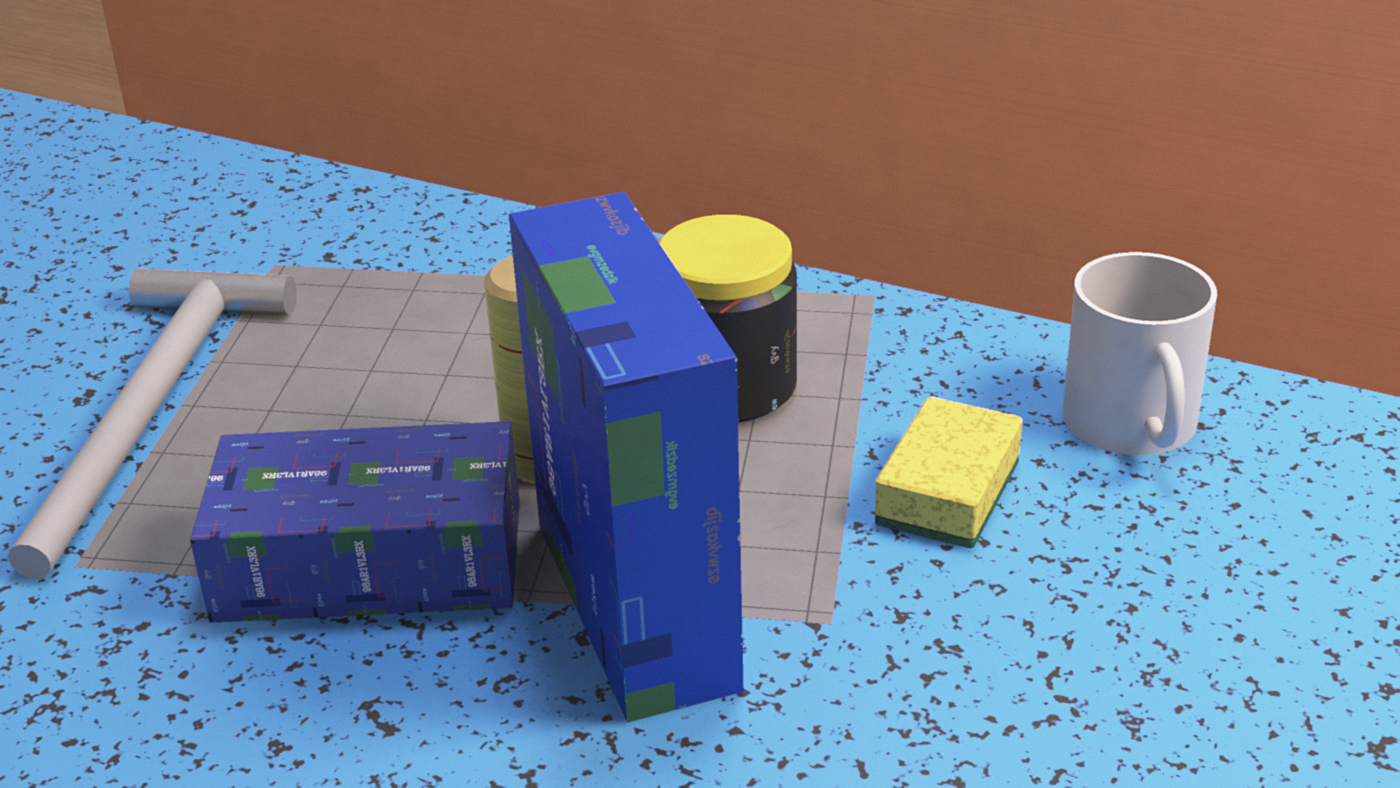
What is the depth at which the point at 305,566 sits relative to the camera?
0.988 m

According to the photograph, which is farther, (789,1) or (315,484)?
(789,1)

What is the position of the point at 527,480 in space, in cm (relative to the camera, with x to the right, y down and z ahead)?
(-10.2, 5.1, 109.8)

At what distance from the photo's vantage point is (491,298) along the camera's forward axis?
1036 millimetres

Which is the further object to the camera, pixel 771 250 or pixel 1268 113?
pixel 1268 113

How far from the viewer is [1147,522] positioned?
3.468ft

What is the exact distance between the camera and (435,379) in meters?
1.200

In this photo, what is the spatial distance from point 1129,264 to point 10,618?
0.680m

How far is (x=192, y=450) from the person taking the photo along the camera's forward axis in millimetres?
1142

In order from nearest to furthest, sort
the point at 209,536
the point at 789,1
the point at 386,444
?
the point at 209,536
the point at 386,444
the point at 789,1

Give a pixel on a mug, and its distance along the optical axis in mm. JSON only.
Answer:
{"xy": [1136, 359], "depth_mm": 1073}

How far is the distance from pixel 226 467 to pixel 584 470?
241 mm

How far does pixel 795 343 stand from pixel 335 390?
0.299 meters

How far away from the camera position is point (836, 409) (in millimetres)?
1159

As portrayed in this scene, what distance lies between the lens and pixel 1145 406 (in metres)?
1.090

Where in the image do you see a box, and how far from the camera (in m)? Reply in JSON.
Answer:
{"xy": [359, 522], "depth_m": 0.982}

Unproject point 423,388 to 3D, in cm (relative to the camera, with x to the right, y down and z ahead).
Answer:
(-17.8, -0.4, 119.1)

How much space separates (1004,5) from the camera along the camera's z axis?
144.0 centimetres

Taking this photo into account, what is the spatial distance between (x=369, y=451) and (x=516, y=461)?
0.097 m
